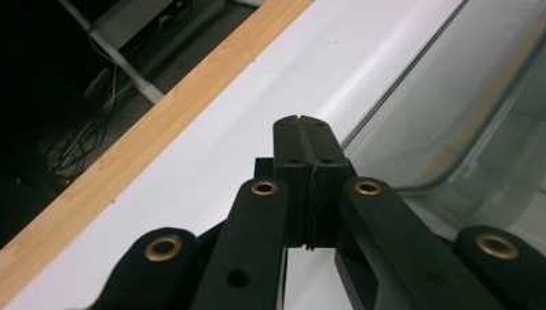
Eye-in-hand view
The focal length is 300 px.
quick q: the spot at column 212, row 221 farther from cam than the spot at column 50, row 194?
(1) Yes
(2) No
(2) No
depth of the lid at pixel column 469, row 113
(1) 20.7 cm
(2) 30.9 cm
(1) 20.7 cm
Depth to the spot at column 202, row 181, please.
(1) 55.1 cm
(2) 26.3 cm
(2) 26.3 cm
